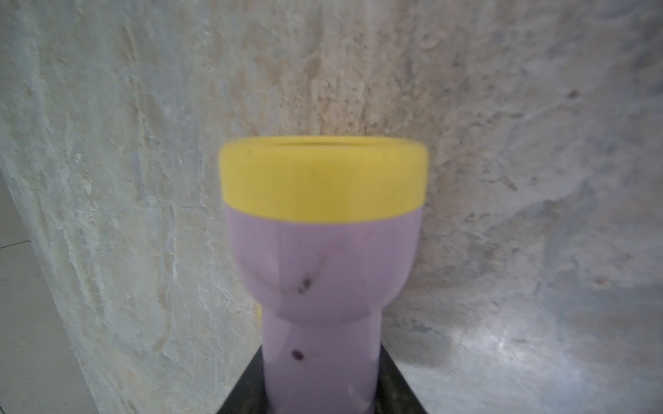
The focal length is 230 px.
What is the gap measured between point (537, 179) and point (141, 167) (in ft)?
0.51

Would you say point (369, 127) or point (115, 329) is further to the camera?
point (115, 329)

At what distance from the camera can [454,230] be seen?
0.230 feet

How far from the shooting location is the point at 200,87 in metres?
0.09

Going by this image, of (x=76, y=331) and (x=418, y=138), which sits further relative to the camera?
(x=76, y=331)

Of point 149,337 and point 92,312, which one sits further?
point 92,312

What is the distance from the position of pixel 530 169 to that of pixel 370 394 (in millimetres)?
71

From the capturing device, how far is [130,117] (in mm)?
107

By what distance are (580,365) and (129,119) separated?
0.19 m

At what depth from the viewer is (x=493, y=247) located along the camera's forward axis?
0.222 ft

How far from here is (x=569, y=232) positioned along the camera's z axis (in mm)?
60

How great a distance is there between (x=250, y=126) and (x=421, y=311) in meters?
0.09

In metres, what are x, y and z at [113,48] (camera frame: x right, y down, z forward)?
(-0.088, -0.067, 0.098)

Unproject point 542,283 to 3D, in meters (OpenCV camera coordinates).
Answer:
(0.063, 0.017, 0.066)

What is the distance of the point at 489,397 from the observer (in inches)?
3.21

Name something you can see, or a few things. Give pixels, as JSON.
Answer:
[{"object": "flashlight", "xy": [323, 258]}]

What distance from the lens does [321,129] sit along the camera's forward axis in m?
0.08

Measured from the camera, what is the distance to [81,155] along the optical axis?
0.13 m
